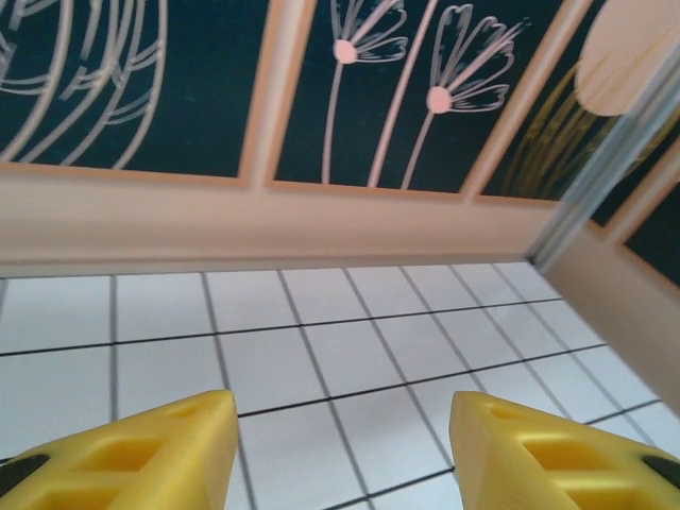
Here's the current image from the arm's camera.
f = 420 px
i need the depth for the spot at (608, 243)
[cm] 74.3 centimetres.
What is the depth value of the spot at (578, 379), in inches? 22.8 inches.
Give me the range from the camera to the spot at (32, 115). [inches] 15.2 inches.
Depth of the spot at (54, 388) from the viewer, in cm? 36.4 centimetres.
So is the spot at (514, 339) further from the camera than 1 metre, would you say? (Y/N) N.
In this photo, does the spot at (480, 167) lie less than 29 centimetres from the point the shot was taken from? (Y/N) N.
